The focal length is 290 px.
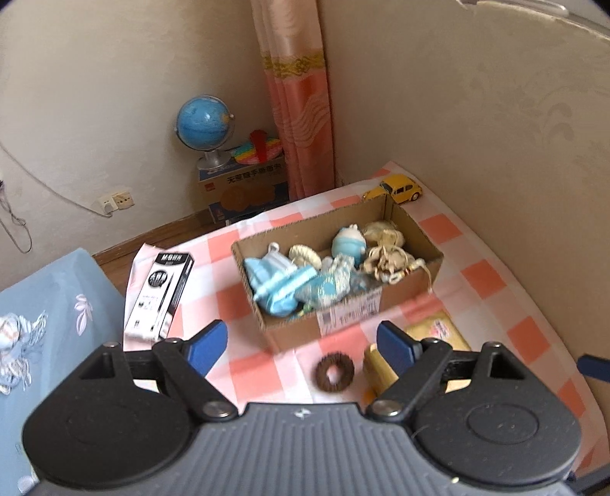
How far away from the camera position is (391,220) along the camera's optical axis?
39.6cm

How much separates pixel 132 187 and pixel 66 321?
0.757 meters

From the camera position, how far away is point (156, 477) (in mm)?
33

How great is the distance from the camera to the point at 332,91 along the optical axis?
2.460 feet

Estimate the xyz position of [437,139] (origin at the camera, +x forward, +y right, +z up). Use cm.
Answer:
(43.1, 22.7, 18.8)

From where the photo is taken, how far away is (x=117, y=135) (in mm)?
924

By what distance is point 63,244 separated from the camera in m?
1.093

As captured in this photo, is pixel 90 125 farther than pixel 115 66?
Yes

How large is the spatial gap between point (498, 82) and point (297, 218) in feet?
1.246

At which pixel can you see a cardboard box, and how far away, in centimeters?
(405, 296), 32.9 centimeters

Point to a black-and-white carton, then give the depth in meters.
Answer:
[159, 302], 0.367 meters

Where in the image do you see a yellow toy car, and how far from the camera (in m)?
(397, 188), 0.453 m

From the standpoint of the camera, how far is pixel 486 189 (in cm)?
36.0

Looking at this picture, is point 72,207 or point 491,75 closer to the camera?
point 491,75

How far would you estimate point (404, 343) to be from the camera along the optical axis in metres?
0.103

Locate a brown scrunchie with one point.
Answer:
(335, 372)

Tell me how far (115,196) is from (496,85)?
1383 millimetres

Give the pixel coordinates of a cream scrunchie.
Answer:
(305, 253)

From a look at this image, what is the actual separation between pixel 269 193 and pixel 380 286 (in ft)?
2.890

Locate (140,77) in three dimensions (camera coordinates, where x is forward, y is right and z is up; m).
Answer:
(0.816, -0.624, 0.658)

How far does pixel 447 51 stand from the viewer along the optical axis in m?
0.314

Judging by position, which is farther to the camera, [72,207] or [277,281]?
[72,207]
